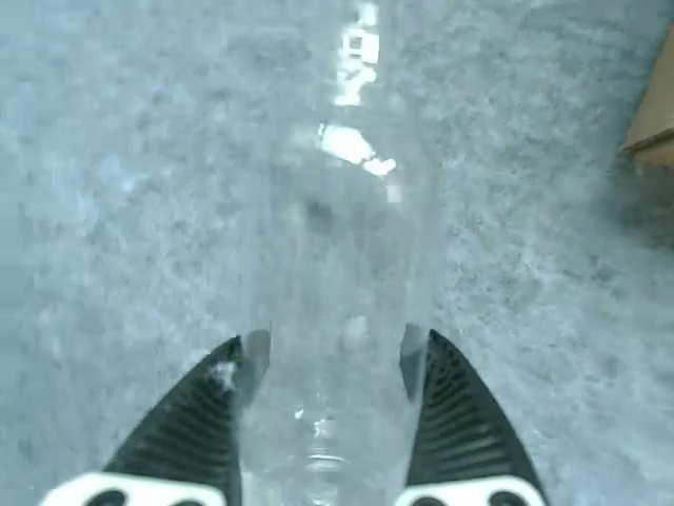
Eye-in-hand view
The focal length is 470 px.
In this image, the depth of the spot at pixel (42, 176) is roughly 0.19 m.
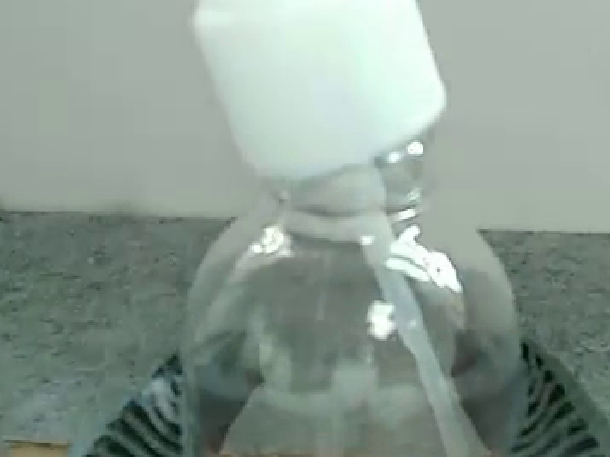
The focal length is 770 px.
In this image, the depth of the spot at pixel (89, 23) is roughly 0.31 m.
